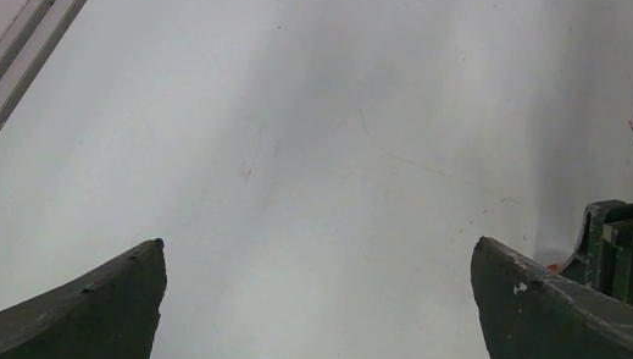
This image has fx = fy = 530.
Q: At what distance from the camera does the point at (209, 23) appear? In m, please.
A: Looks like 0.425 meters.
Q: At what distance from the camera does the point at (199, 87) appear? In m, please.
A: Looks like 0.409 meters.
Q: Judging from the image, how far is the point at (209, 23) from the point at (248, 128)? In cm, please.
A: Roughly 9.5 centimeters in a straight line.
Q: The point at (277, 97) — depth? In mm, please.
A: Maybe 417 millimeters.
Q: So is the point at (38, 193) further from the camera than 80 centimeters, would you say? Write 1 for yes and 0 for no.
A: 0
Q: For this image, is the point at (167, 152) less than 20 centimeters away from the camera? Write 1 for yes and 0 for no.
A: 0
